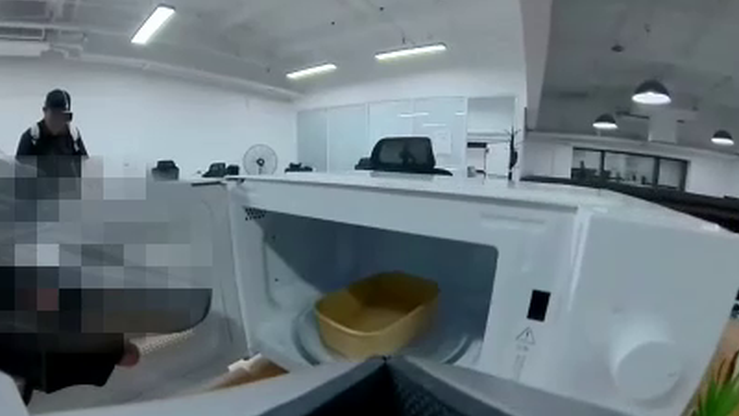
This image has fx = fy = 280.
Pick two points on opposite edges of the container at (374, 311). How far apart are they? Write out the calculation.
Physical span ~ 15.3 cm
Edges: (319, 328), (437, 303)
Apparent span = sqrt((437 - 319)**2 + (328 - 303)**2) = 121 px
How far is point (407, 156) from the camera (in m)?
1.447
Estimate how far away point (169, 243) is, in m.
0.245
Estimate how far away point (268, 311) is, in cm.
35.7
